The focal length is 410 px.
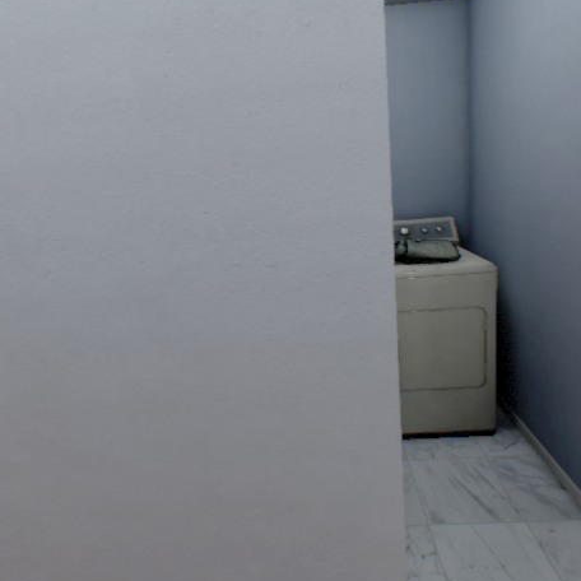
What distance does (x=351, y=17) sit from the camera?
53 cm

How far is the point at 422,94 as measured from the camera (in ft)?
8.35

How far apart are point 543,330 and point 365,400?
167cm

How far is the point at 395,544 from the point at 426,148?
245cm

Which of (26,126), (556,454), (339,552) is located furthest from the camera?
(556,454)

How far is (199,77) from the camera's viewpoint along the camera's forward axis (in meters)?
0.56

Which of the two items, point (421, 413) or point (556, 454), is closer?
point (556, 454)

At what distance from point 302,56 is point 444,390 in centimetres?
210

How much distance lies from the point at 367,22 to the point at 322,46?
0.07 metres

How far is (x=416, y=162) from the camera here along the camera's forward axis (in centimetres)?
267

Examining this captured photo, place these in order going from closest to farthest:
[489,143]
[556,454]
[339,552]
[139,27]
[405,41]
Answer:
[139,27] < [339,552] < [556,454] < [489,143] < [405,41]

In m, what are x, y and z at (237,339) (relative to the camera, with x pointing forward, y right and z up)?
(0.67, -0.09, -0.08)

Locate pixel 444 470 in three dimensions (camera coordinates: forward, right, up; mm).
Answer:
(2118, 764, -882)

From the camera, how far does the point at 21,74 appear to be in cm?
58

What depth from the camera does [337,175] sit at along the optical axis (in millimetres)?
590

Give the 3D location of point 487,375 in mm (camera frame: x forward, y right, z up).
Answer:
(2239, 1060, -443)

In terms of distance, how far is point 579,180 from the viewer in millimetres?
1552

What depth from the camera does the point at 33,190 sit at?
623 mm

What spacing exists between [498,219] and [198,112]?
7.15ft

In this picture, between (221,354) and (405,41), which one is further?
(405,41)

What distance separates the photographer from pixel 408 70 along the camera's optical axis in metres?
2.51

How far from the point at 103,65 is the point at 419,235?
7.71ft
